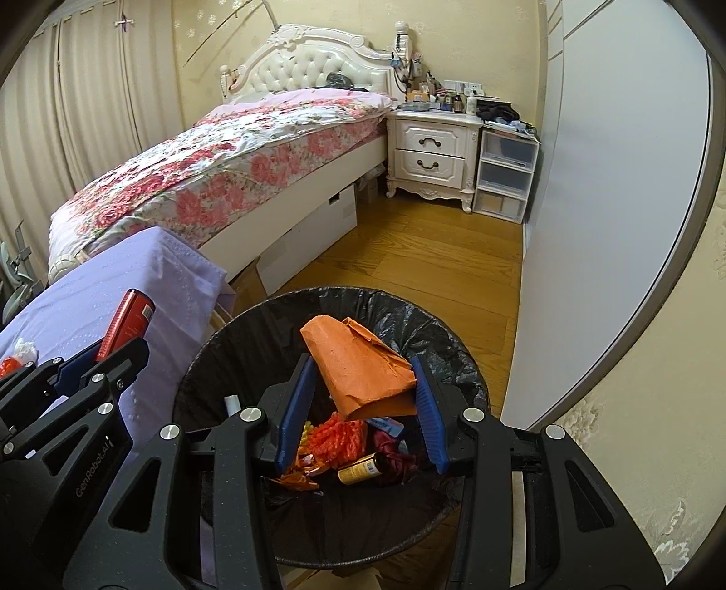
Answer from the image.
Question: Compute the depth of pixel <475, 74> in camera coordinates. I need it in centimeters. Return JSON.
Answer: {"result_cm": 128.6}

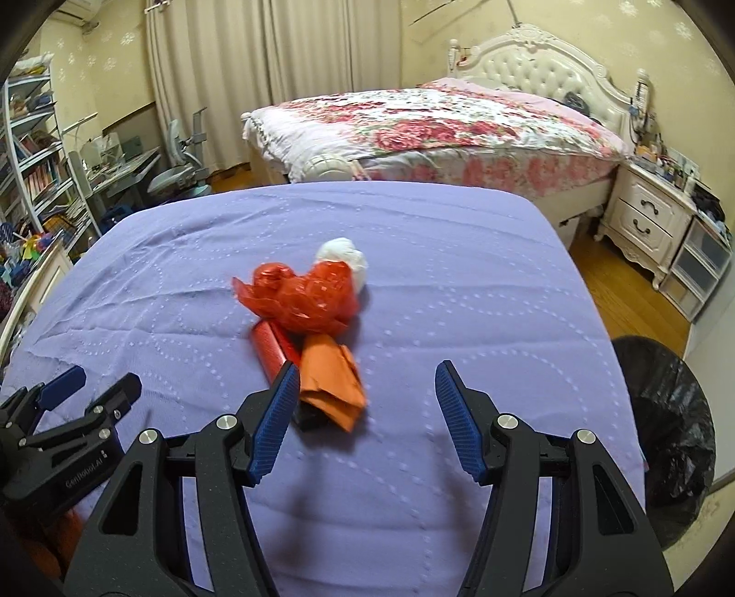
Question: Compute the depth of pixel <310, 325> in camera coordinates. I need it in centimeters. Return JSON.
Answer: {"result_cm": 15.6}

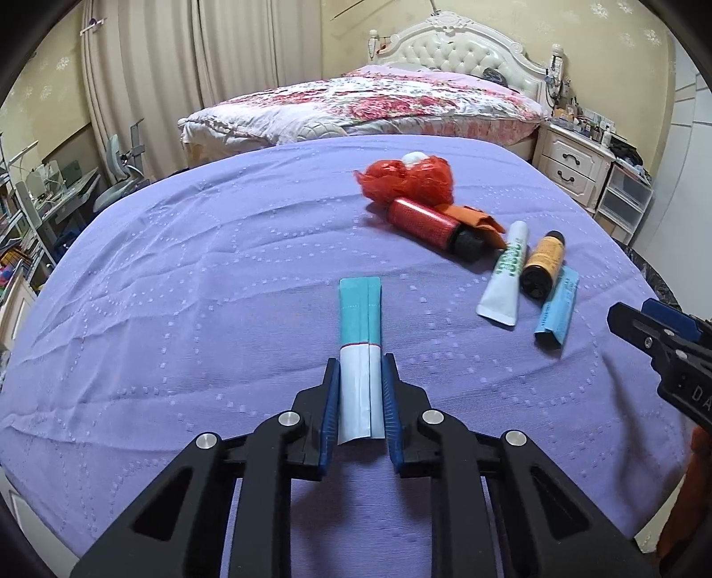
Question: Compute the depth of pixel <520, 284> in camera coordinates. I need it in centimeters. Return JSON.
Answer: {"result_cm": 15.4}

